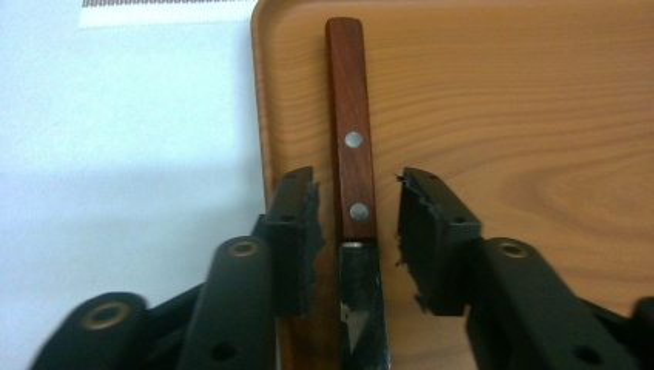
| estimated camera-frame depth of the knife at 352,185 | 115 millimeters |
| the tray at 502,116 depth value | 145 millimeters |
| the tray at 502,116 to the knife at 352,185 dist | 80 millimeters |
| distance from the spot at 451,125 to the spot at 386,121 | 28 millimeters |
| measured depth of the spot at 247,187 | 125 millimeters |
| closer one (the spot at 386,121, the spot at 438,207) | The spot at 438,207 |
